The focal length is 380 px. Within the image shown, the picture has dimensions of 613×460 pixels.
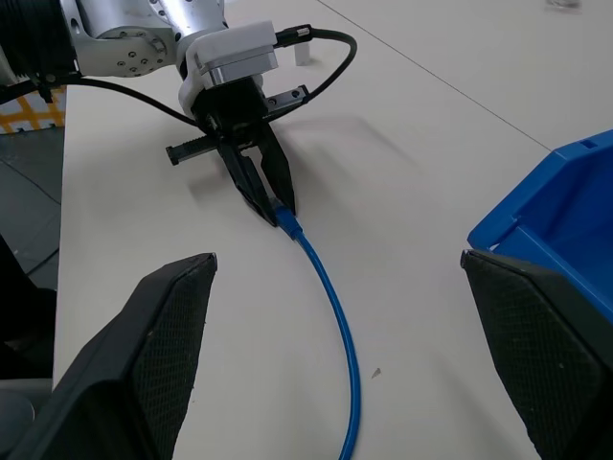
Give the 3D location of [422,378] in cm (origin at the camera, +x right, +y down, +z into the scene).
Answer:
(6.4, 7.8, 19.7)

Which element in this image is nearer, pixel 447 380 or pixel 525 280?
pixel 525 280

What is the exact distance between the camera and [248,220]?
281 millimetres

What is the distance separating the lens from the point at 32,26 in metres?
0.227

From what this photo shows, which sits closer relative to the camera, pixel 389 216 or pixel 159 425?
pixel 159 425

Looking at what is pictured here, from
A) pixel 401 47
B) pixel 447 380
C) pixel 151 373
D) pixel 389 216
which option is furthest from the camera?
pixel 401 47

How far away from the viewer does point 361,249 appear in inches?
10.13

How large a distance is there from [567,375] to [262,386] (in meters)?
0.164

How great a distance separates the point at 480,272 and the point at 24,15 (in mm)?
283

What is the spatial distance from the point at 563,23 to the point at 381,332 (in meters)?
0.490

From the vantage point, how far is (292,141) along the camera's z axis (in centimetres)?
34.3

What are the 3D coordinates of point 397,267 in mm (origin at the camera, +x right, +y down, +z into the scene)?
(62, 25, 245)

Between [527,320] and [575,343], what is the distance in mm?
13

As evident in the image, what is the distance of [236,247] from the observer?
0.266 meters

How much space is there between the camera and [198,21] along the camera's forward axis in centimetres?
25.4

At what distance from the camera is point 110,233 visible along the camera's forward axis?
0.285 meters

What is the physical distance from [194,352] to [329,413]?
0.430ft

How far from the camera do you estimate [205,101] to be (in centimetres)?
25.6

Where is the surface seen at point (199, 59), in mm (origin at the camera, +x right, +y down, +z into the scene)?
(-58, -96, 213)

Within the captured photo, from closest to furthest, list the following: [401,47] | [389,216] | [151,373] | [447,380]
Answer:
[151,373], [447,380], [389,216], [401,47]

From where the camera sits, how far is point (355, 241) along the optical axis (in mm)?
262

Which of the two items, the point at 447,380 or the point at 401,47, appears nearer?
the point at 447,380

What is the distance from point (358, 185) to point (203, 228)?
12.4 centimetres
